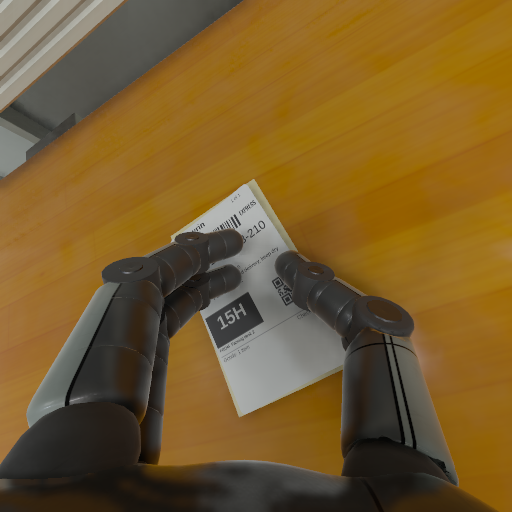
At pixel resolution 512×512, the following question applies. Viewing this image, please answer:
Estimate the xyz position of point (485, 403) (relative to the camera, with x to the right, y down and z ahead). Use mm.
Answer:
(104, 67, 98)

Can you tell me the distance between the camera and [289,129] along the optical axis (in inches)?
6.19

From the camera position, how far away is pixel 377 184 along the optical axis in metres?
0.130

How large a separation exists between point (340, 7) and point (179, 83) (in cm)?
14.5

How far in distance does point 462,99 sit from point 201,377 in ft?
0.760

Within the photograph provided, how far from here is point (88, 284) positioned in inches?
7.64

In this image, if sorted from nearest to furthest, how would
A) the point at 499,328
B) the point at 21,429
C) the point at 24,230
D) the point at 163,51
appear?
the point at 499,328, the point at 21,429, the point at 24,230, the point at 163,51

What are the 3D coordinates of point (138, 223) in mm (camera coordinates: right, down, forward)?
(-103, -28, 188)

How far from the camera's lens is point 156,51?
0.646m

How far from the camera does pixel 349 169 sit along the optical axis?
138mm

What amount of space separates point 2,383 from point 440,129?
1.342 feet

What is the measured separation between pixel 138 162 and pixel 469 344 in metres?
0.269

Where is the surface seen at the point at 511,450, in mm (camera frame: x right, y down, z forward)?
(109, 83, 92)

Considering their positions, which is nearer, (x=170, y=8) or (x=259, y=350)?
(x=259, y=350)

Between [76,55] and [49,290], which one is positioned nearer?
[49,290]

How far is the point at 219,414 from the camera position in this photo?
0.443 ft

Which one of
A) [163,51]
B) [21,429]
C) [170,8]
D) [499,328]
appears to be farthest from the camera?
[163,51]

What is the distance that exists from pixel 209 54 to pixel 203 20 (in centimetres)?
65.2

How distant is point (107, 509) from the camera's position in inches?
0.97

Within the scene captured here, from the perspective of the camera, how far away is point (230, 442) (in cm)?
13.0

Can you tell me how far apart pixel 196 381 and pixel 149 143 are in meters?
0.208

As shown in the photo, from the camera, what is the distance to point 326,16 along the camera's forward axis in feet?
0.543

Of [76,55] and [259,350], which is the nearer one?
[259,350]
